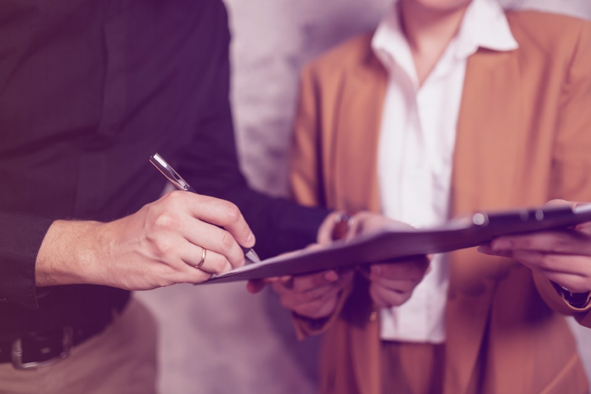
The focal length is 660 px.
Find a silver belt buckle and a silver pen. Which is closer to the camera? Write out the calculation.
Silver belt buckle: at (33, 364), depth: about 69.1 cm
Silver pen: at (187, 187), depth: about 57.3 cm
Comparison: 57.3 < 69.1
Closer: silver pen
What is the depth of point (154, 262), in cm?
54.0
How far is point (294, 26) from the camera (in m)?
0.882
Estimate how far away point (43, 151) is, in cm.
66.9
